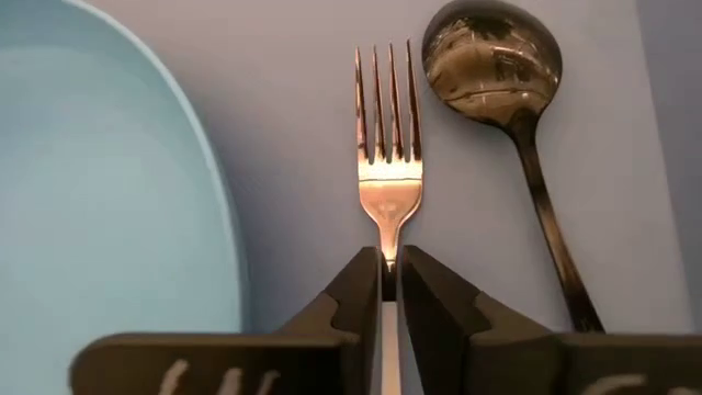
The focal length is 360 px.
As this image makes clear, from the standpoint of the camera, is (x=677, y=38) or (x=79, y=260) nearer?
(x=677, y=38)

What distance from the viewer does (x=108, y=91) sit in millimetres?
132

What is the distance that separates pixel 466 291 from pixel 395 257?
0.127ft

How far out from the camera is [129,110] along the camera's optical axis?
129 millimetres

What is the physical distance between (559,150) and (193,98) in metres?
0.134

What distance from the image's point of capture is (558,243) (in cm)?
10.1

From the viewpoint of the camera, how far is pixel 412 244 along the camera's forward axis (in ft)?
0.373

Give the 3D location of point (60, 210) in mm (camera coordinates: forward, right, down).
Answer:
(139, -116, 4)

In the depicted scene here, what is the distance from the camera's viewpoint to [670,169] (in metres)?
0.102

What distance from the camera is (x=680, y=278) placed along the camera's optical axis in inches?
3.84

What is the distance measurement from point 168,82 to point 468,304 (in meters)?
0.100

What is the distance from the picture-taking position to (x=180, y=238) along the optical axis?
0.409 ft

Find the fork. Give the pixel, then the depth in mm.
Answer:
(391,195), 114 mm

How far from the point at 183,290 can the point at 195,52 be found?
94 millimetres

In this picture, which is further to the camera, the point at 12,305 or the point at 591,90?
the point at 12,305

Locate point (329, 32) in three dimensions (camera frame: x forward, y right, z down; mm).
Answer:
(132, -9, -63)

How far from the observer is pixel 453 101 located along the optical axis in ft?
0.363

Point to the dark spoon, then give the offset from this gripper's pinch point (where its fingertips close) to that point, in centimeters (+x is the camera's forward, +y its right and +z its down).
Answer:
(494, 55), offset (-0.1, 3.3, -6.3)

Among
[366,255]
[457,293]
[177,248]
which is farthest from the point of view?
[177,248]
